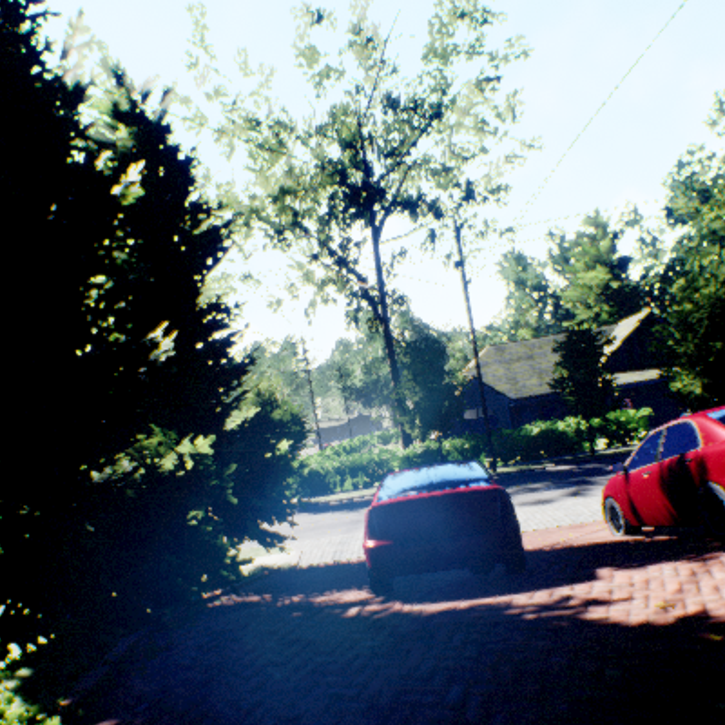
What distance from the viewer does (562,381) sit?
2662 cm

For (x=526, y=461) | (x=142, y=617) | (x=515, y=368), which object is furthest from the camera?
(x=515, y=368)

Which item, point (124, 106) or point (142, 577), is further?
point (124, 106)

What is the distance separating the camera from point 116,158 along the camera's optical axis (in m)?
13.5

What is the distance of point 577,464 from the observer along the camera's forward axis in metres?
25.8

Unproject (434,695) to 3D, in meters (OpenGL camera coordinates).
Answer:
(0.46, -2.12, -3.43)

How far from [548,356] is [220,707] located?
42.0 m

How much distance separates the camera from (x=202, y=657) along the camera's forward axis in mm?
5483

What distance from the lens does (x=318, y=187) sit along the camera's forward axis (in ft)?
100

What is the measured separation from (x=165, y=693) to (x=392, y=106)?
2805 centimetres

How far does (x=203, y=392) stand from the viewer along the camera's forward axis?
43.0 feet

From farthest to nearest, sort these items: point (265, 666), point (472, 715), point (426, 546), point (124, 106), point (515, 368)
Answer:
point (515, 368)
point (124, 106)
point (426, 546)
point (265, 666)
point (472, 715)

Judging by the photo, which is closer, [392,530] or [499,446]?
[392,530]

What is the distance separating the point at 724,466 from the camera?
6.20 metres

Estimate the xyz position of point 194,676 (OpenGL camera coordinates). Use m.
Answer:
(-1.49, -2.81, -4.87)

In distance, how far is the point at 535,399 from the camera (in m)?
40.0

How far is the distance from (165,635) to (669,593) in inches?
221

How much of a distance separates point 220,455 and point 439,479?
22.1ft

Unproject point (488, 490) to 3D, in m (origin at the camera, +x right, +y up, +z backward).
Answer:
(1.45, -1.48, -6.49)

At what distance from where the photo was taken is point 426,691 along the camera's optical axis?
3.51m

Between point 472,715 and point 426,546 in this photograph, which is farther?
point 426,546

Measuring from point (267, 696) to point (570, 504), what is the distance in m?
14.4

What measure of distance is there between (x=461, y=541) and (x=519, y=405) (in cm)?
3489
